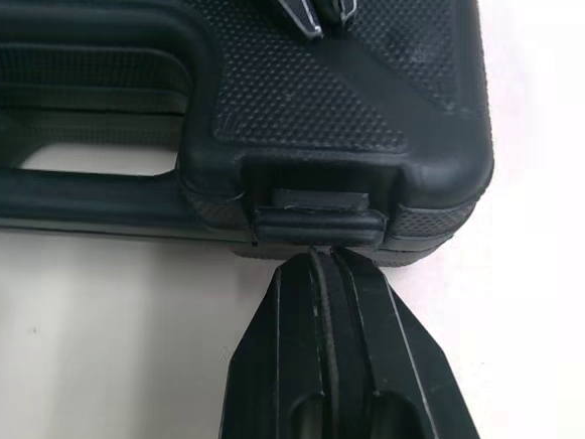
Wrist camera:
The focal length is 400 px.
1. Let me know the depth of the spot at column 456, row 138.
2.9 in
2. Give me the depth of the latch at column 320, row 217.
3.1 in
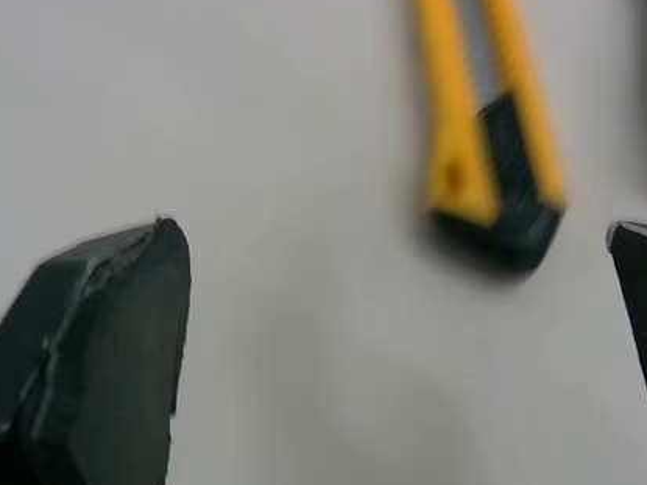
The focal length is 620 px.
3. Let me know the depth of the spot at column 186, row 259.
3.8 in
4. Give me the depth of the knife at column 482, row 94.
6.4 in
